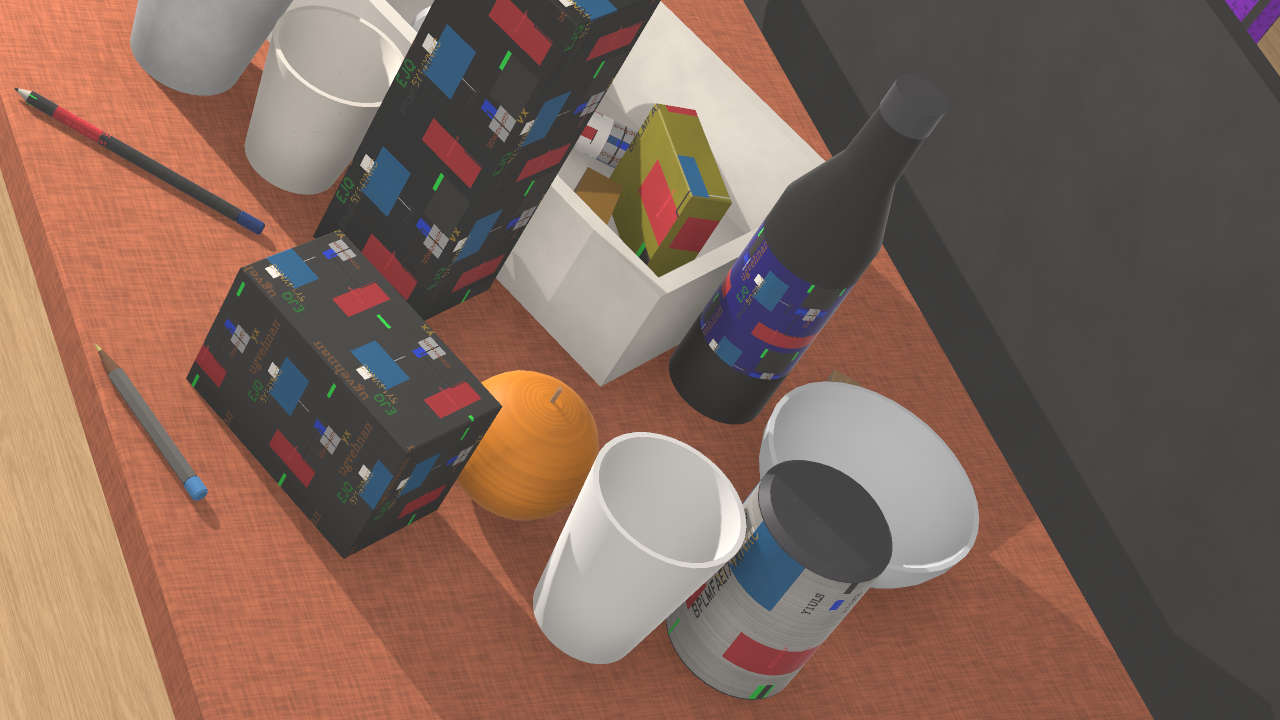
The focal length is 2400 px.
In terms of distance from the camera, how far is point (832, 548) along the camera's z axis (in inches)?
45.13

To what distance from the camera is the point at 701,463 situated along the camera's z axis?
116.8 cm

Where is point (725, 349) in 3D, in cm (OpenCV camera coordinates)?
(4.7, -0.6, 131.2)

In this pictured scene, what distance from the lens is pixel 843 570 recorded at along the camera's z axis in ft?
3.741

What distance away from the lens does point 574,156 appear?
4.728ft

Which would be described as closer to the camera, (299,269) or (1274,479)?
(299,269)

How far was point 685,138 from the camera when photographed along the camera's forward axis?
1.375 meters

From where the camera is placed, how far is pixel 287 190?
1310 millimetres

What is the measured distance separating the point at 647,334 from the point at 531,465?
16.1cm

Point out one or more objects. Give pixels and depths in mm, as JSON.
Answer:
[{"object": "cup", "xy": [309, 120], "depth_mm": 1266}, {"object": "box", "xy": [341, 391], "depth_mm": 1115}]

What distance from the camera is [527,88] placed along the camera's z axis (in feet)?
3.831

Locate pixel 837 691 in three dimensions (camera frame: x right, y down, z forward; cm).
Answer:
(10.3, 17.2, 124.4)

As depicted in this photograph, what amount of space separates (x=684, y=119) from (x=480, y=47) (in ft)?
0.770

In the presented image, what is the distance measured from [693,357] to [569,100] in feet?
0.636

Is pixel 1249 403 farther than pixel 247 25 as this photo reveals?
Yes

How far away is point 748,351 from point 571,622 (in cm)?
21.7

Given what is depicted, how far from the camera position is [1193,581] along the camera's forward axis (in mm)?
1552

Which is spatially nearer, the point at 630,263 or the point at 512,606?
the point at 512,606
